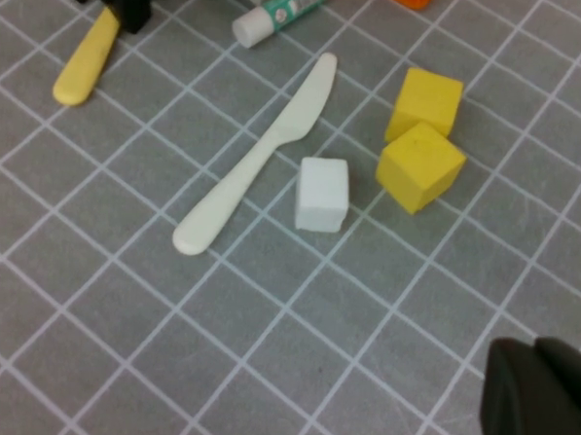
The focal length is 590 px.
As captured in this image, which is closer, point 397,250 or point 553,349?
point 553,349

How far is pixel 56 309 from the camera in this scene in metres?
0.332

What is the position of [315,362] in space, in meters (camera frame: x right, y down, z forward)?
(0.014, 0.081, 0.329)

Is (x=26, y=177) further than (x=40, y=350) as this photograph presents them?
Yes

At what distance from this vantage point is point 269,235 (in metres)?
0.358

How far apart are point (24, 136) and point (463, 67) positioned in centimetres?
30.0

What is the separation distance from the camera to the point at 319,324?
13.29 inches

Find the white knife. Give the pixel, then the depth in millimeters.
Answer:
(259, 157), 372 millimeters

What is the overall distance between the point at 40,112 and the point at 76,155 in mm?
41

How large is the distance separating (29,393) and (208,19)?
0.271m

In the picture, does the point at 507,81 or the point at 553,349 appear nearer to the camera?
the point at 553,349

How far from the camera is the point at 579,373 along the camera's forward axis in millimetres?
99

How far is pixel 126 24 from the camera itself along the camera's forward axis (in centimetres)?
40.6

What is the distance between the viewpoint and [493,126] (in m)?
0.404

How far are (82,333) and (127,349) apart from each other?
0.087 feet

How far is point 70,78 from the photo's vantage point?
38.6 cm

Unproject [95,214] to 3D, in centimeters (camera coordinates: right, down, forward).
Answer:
(-11.6, -0.2, 35.6)

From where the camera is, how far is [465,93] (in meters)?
0.415
